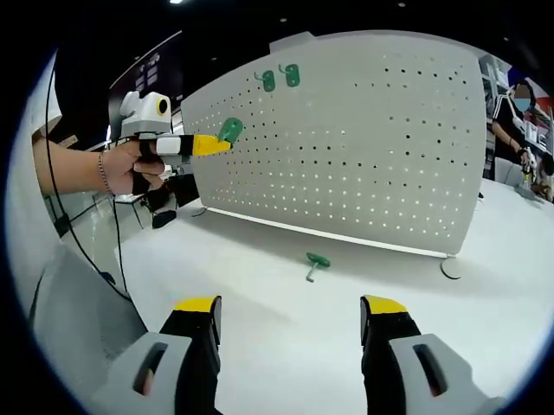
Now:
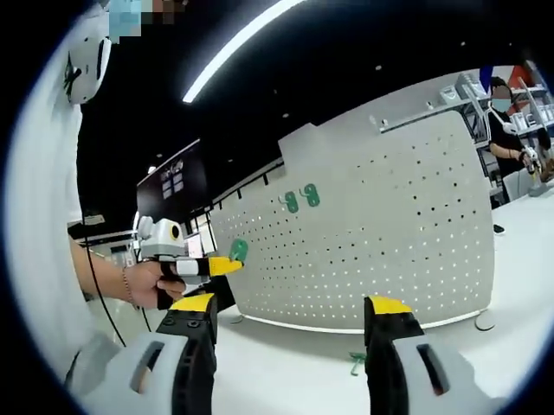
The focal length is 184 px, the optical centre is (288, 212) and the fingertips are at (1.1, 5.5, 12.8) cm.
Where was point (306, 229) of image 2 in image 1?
[281, 115]
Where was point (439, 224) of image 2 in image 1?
[426, 157]
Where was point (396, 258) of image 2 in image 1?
[373, 175]
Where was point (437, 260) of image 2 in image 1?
[415, 191]
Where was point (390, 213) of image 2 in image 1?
[376, 123]
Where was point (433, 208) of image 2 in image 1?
[423, 138]
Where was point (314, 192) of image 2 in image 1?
[296, 72]
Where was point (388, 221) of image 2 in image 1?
[371, 130]
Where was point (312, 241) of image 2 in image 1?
[286, 134]
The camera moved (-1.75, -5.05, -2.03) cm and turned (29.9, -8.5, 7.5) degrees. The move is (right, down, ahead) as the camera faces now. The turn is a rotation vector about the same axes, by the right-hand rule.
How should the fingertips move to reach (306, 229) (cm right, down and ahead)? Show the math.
Match in image 1: (281, 115)
Lens distortion: too large to triangulate
Depth ~ 36.8 cm
Right of the camera ~ 3.8 cm
Down from the camera ~ 3.5 cm
Offset = (right, down, depth) - fingertips = (3.8, 3.5, 36.8) - (1.1, 5.5, 12.8) = (2.7, -2.0, 24.0) cm
Between the fingers? no
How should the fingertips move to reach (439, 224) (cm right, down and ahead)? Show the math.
Match in image 1: (426, 157)
Lens distortion: too large to triangulate
Depth ~ 21.9 cm
Right of the camera ~ 24.2 cm
Down from the camera ~ 2.0 cm
Offset = (right, down, depth) - fingertips = (24.2, 2.0, 21.9) - (1.1, 5.5, 12.8) = (23.1, -3.5, 9.1) cm
Between the fingers? no
